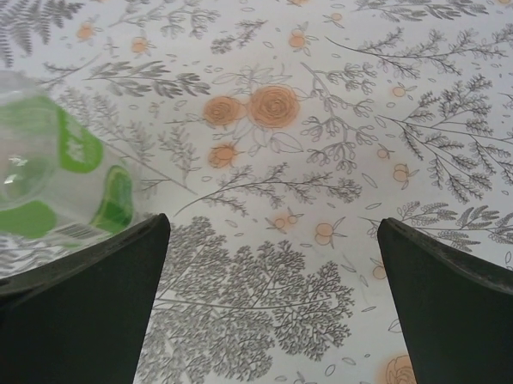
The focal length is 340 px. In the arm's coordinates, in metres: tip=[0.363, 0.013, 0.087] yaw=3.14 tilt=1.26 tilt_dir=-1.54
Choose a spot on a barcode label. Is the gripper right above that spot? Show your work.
Barcode label: at (81, 232)
Going straight down, the gripper lands at: (284, 256)
Gap right in the picture: about -0.110 m
Gap up in the picture: about 0.005 m
Picture right, in the arm's axes = (cos(yaw), sin(yaw)) = (cos(3.14), sin(3.14)) = (-1.000, 0.002)
Picture up, in the arm's axes = (-sin(yaw), cos(yaw)) = (-0.002, -1.000)
Move = gap right * picture right + gap up * picture up = -0.110 * (-1.000, 0.002) + 0.005 * (-0.002, -1.000) = (0.110, -0.005) m
New position = tip + move = (0.363, 0.013) + (0.110, -0.005) = (0.473, 0.008) m
Distance to move = sqrt(0.110^2 + (-0.005)^2) = 0.110 m
Lined up (within 0.02 m)? 0.110 >= 0.02, so no
